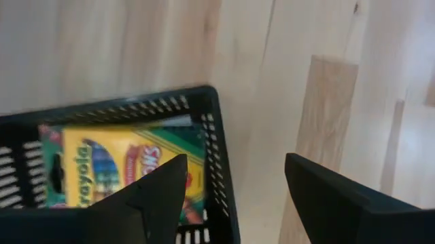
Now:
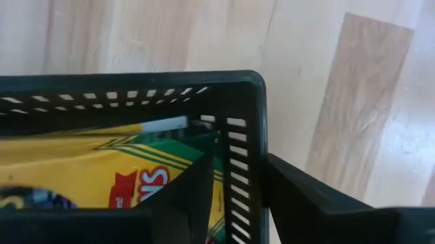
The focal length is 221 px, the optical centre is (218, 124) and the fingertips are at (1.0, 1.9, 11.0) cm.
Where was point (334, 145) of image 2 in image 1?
[313, 144]
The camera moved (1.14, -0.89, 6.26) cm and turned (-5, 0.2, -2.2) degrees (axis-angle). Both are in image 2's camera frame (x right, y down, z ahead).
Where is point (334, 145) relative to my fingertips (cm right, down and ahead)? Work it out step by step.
Same point in image 1: (313, 144)
Lens distortion: small
With the camera's turn undone = (313, 144) rotated by (5, -0.2, 2.2) degrees = (311, 128)
Shift in x = 311 - 334 = -23 px
Pixels from centre = 311 - 218 = 93 px
Depth = (focal length * move right - pixels from centre * move ahead) / shift = (221 * 1.14 - 93 * 6.26) / (-23) = (251.94 - 582.18) / (-23) = -330.24 / (-23) = 14.4 cm
Right of the camera = (x - centre x) * depth / focal length = (334 - 218) * 14.4 / 221 = 7.6 cm
Down from the camera = (y - centre y) * depth / focal length = (145 - 124) * 14.4 / 221 = 1.4 cm
Offset = (right, down, depth) - fingertips = (7.6, 1.4, 14.4) - (1.0, 1.9, 11.0) = (6.6, -0.5, 3.4) cm
If I closed now, would that point be between the fingertips? no
